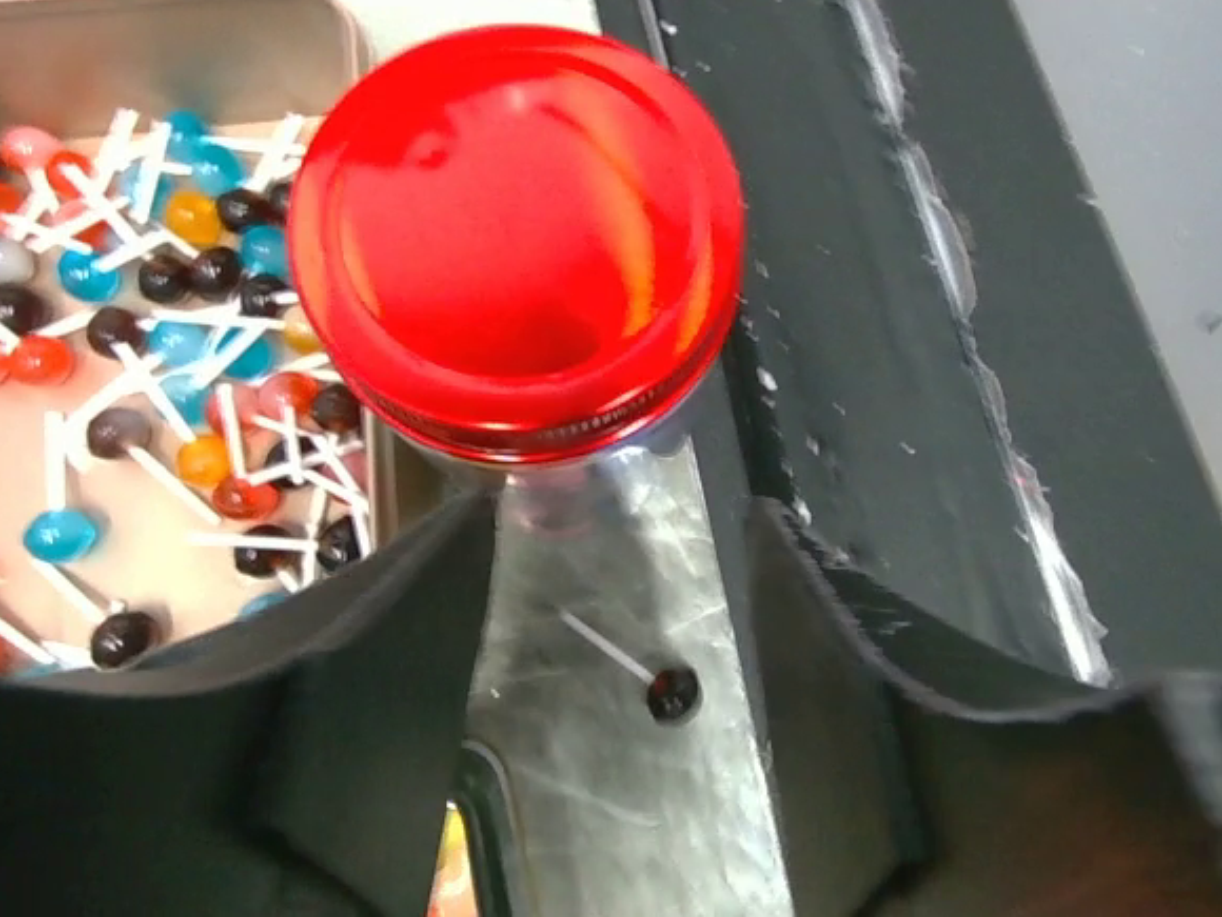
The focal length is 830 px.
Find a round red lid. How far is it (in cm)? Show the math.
Position in the image: (517, 230)
Opposite edges: (323, 340), (721, 141)
Size in pixels = √((721 - 323)² + (340 - 141)²) = 445 px
Physical size ≈ 6.4 cm
Distance = focal length · physical size / size in pixels = 830 · 6.4 / 445 = 11.9 cm
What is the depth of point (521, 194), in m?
0.120
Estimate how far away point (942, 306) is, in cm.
24.5
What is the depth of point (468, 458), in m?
0.121
